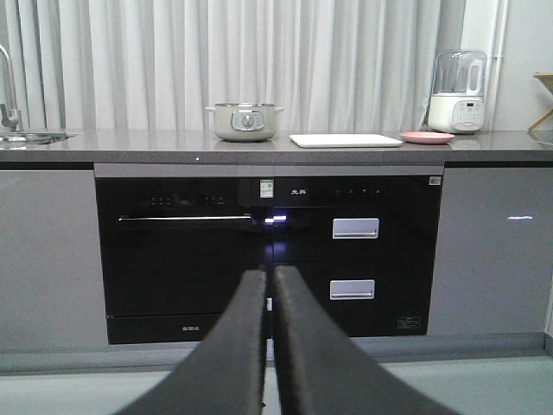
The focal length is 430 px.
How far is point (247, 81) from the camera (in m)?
1.943
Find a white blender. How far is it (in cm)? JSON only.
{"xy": [457, 91], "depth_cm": 188.7}
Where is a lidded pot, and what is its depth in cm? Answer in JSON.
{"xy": [244, 121], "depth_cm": 152.4}
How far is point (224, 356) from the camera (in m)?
0.075
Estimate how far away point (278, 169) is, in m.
1.419
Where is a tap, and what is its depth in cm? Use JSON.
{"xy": [13, 114], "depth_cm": 169.6}
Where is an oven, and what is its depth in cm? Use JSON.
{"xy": [182, 251], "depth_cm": 146.0}
